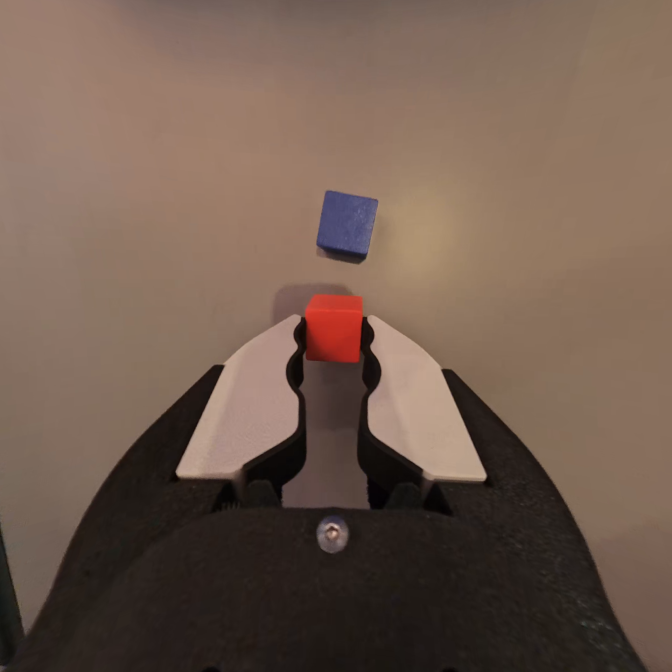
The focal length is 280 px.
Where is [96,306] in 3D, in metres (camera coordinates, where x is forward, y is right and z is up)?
(0.181, -0.154, 0.019)

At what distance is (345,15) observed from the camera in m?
0.137

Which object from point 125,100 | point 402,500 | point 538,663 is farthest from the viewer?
point 125,100

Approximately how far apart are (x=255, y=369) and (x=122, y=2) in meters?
0.207

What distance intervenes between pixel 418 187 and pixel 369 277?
0.053 meters

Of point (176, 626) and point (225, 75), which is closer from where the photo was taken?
point (176, 626)

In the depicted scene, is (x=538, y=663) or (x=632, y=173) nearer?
(x=538, y=663)

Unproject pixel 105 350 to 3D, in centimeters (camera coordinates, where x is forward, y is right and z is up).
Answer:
(18.7, -15.3, -1.0)

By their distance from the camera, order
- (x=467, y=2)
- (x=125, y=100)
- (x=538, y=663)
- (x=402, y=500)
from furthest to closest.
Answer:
(x=125, y=100) > (x=467, y=2) > (x=402, y=500) > (x=538, y=663)

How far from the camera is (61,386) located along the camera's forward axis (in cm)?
19.6

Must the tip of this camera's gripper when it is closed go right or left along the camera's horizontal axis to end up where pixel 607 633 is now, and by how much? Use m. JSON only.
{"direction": "right", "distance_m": 0.042}

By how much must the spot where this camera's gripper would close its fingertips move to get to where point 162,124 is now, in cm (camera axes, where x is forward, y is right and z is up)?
(1.1, -9.5, 10.9)

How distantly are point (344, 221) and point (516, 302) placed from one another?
10.5 cm

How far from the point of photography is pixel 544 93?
0.445 ft

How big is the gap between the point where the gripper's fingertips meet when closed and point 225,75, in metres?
0.140

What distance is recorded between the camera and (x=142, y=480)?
60 millimetres

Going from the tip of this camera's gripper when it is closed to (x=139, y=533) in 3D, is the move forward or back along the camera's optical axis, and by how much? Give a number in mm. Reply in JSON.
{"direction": "back", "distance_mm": 92}

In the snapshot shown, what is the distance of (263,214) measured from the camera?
0.525ft

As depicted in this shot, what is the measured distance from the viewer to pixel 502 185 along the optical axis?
0.477ft

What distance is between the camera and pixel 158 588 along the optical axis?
0.140ft

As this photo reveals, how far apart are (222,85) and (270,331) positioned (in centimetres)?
13.9

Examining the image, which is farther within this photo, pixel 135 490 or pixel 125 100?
pixel 125 100

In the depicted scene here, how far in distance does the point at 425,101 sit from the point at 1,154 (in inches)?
9.61

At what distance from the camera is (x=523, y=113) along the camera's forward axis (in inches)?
5.44

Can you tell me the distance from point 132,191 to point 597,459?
31.8 cm

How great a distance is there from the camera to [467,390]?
0.283ft

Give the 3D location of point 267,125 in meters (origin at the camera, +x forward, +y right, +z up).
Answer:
(0.150, -0.036, 0.112)
